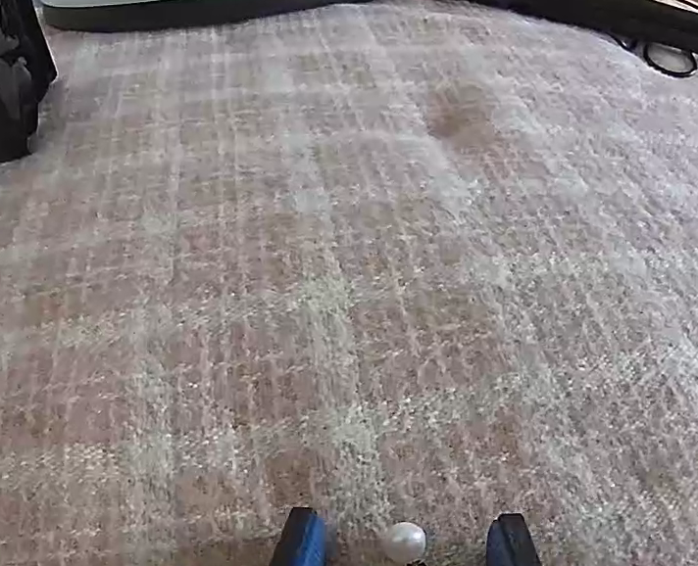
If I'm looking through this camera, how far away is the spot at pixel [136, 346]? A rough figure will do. Roughly 15 centimetres.
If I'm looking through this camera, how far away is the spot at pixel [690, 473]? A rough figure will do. Roughly 13 centimetres.
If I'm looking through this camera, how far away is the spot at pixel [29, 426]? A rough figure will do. Roughly 13 centimetres.
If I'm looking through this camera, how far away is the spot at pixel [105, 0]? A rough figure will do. Roughly 30 centimetres.
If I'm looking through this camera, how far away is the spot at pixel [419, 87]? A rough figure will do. Roughly 26 centimetres.
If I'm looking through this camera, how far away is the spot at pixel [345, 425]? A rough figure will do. Roughly 14 centimetres.
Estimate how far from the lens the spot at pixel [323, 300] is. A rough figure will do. Roughly 17 centimetres.
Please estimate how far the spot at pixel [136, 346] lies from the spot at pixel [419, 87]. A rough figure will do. Roughly 17 centimetres.
